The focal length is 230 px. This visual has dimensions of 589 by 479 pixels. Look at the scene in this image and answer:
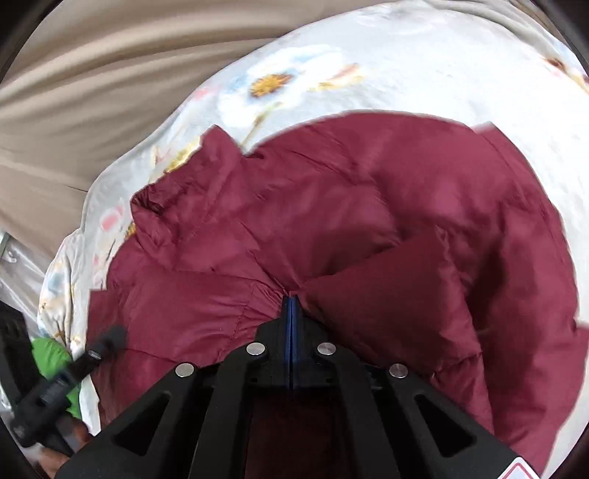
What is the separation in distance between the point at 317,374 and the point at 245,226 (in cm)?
11.5

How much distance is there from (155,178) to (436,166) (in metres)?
0.34

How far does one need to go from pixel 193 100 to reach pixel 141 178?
0.623 feet

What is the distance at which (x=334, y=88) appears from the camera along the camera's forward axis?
0.522ft

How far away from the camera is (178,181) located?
0.22 metres

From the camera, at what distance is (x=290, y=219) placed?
0.14 meters

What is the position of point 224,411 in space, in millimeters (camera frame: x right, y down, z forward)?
(-18, 44, 45)

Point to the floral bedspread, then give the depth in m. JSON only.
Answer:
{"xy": [368, 66], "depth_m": 0.150}

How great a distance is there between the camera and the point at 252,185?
0.17 m

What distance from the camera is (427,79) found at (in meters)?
0.12

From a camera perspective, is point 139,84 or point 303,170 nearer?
point 303,170

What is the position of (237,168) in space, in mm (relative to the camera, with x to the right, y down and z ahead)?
(-49, -66, 182)

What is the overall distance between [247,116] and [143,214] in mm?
162

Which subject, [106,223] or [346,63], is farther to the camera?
[106,223]

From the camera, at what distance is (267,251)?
14.6 centimetres

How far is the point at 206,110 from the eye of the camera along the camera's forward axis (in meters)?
0.25

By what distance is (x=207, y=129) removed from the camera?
22.3cm

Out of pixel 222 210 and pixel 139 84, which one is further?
pixel 139 84
